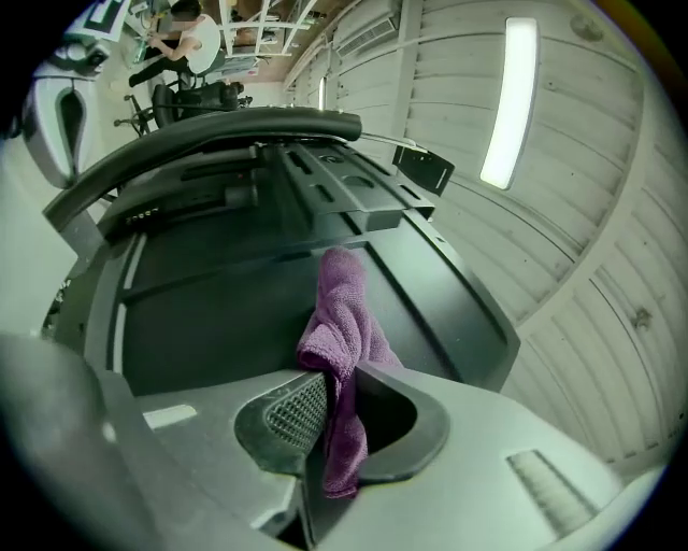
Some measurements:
The z-distance from the camera to the cloth seen at (341, 323) is 4 inches.
Of the surface at (399, 319) and the surface at (306, 170), the camera is closer to the surface at (306, 170).
Seen from the camera, the surface at (362, 202) lies at a depth of 5 inches.
The surface at (428, 180) lies at roughly 18 inches from the camera.
Depth-wise, of the surface at (204, 287) and the surface at (260, 231), the nearer is the surface at (204, 287).
From the lens, the surface at (347, 308) is about 5 inches away.
The straight-line distance between the surface at (399, 319) and the cloth seen at (341, 323) is 3 inches.
